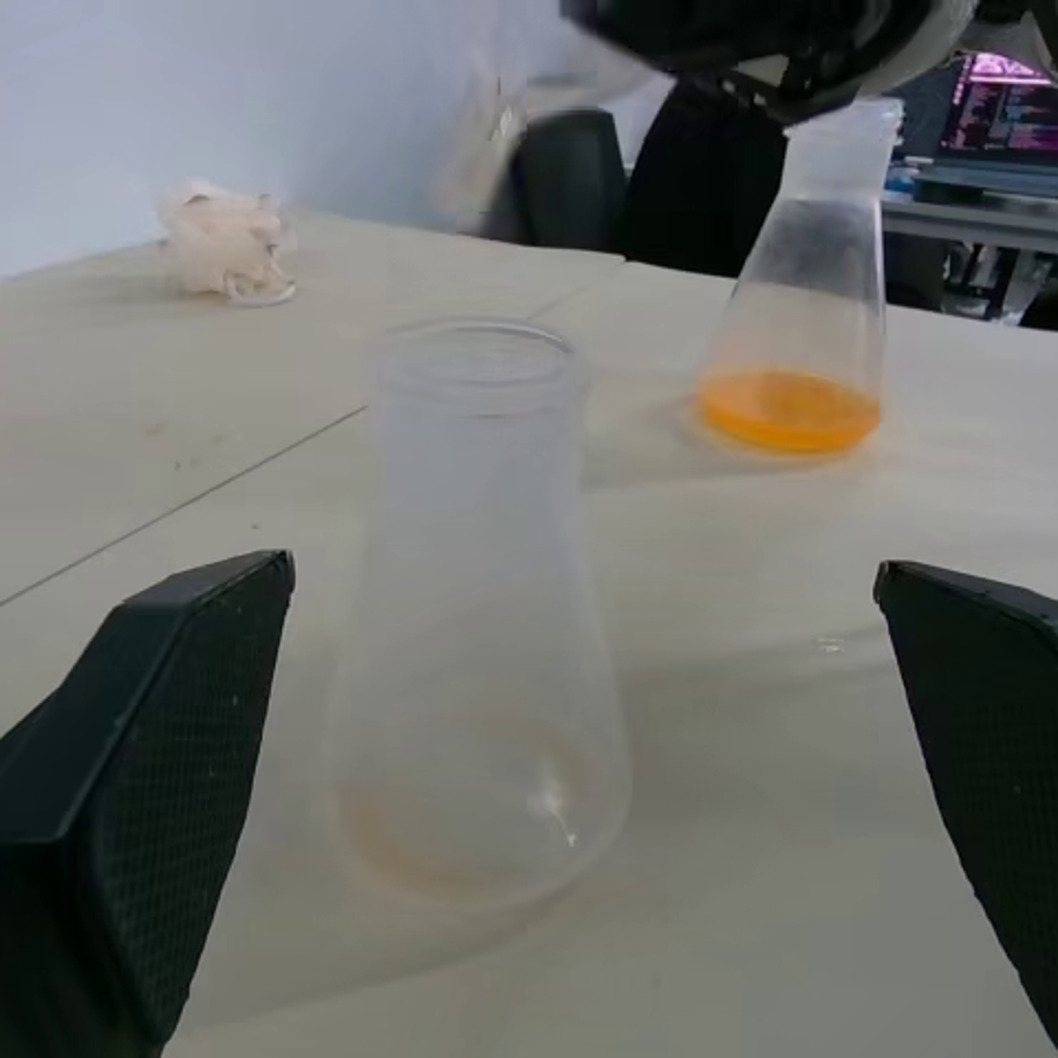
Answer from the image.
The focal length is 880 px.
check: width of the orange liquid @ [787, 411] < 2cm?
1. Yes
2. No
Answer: 2
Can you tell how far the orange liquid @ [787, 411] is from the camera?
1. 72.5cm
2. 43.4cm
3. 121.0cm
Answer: 2
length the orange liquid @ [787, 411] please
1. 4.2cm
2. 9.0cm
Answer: 2
